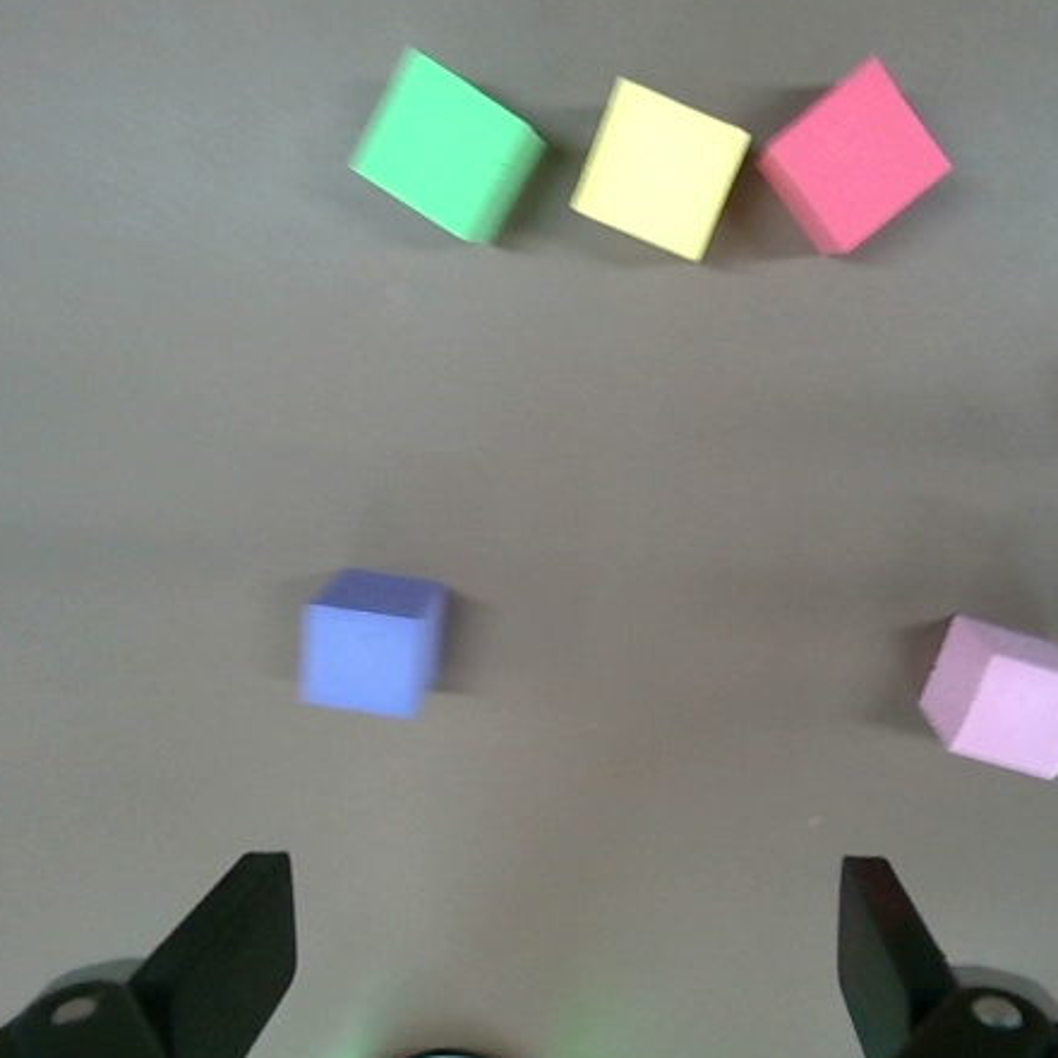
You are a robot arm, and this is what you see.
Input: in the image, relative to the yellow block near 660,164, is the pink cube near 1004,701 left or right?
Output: Right.
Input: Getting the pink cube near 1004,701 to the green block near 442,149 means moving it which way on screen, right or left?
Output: Left.
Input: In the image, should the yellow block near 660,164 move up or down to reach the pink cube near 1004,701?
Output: Down.
